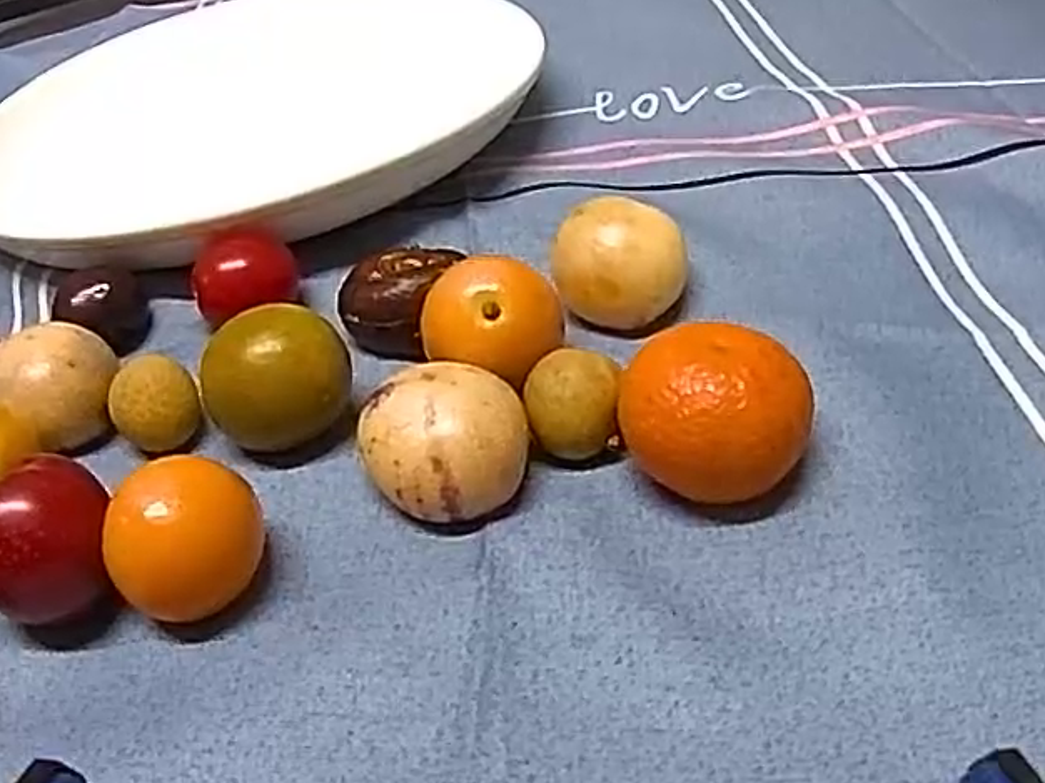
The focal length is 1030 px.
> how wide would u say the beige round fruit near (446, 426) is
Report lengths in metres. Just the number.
0.039
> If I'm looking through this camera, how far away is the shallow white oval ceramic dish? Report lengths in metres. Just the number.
0.427
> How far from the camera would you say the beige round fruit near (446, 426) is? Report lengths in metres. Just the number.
0.226
